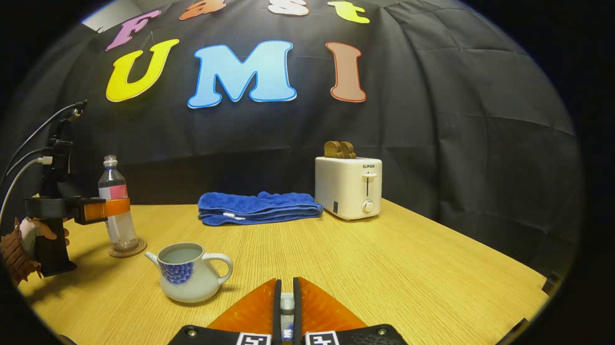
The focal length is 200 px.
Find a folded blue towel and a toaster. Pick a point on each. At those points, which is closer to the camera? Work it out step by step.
Folded blue towel: at (259, 207), depth: about 53.1 cm
Toaster: at (349, 186), depth: about 45.6 cm
Compare the depths: 45.6 < 53.1
Closer: toaster
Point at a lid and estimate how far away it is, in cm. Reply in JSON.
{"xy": [287, 304], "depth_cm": 10.1}
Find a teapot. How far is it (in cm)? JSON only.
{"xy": [190, 273], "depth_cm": 17.6}
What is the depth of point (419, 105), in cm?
56.9
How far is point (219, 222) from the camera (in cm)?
47.6
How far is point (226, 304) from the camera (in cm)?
18.8
